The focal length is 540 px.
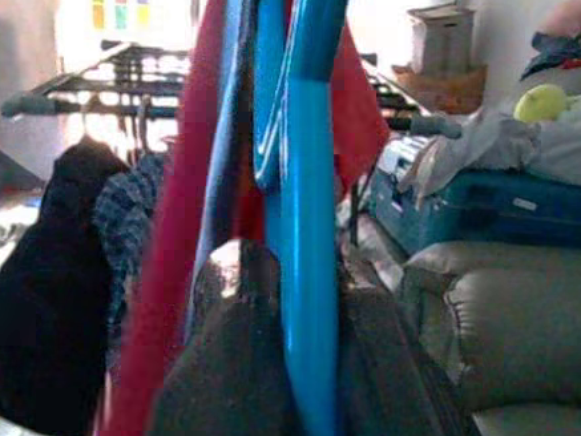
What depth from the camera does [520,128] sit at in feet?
3.335

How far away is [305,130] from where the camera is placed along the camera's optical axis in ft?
0.257

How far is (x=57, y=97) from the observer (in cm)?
60.5

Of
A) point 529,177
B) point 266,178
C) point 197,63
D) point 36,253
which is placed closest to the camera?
point 266,178

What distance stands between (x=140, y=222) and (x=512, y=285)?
0.575 m

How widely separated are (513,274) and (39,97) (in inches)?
27.81

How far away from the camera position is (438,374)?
64 mm

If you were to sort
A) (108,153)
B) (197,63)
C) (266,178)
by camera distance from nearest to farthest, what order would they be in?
(266,178)
(197,63)
(108,153)

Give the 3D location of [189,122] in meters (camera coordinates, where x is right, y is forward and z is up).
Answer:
(-0.035, 0.185, 0.033)

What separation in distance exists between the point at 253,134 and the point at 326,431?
8.4 centimetres

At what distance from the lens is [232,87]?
0.137 metres

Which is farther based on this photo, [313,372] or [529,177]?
[529,177]

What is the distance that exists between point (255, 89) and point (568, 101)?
1264mm

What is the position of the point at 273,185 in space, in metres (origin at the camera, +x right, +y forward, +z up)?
(-0.004, 0.105, 0.006)

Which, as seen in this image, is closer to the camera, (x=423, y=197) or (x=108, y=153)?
(x=108, y=153)

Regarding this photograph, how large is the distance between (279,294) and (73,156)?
541mm

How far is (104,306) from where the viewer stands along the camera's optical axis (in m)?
0.534

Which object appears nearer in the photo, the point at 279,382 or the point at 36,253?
the point at 279,382

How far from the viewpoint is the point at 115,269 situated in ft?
1.740

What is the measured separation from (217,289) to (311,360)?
0.018 meters

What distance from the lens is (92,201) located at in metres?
0.545

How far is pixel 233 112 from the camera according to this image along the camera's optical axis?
13.5 cm

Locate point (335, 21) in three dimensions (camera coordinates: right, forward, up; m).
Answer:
(0.006, 0.077, 0.028)
